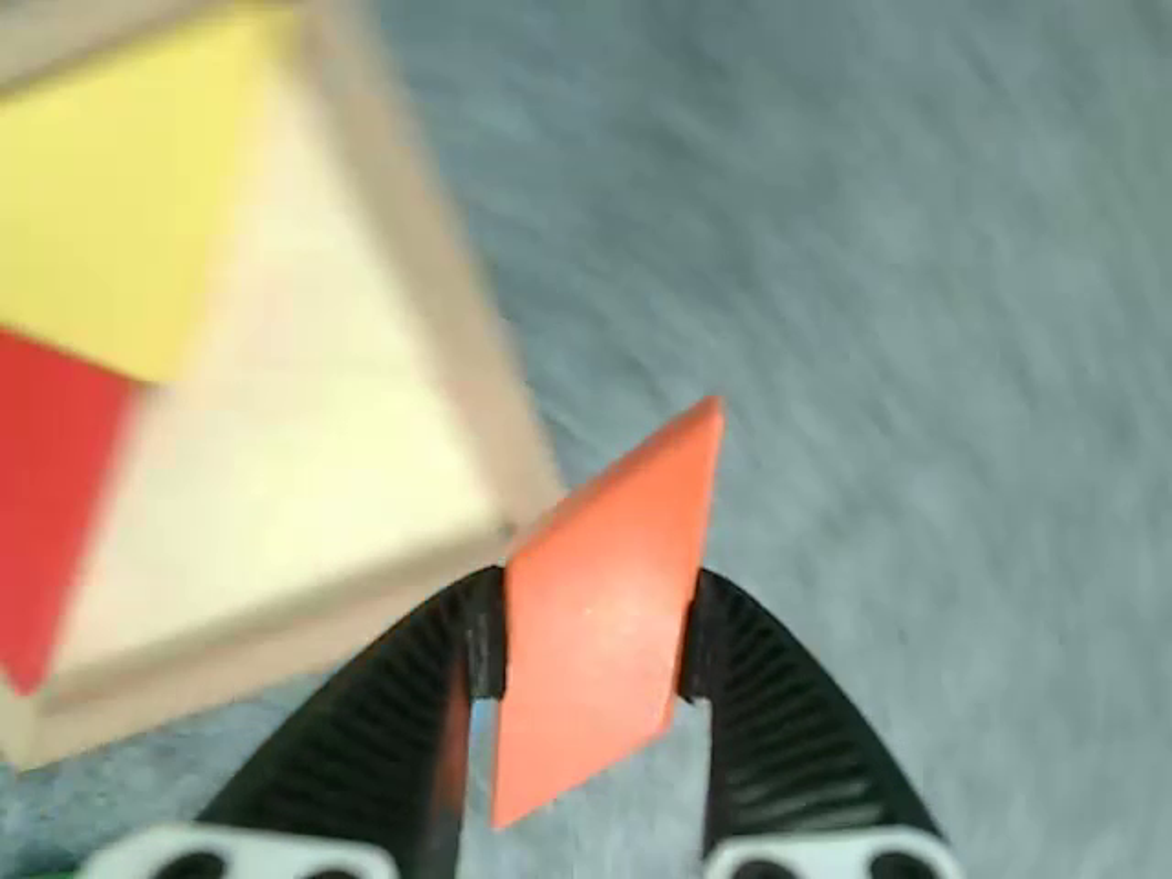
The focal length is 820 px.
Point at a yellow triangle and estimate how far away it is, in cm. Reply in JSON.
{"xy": [119, 147], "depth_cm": 13.5}
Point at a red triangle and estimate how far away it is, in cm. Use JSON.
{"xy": [63, 407], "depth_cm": 14.5}
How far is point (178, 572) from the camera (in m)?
0.162
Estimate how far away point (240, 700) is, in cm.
17.3
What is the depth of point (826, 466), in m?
0.178
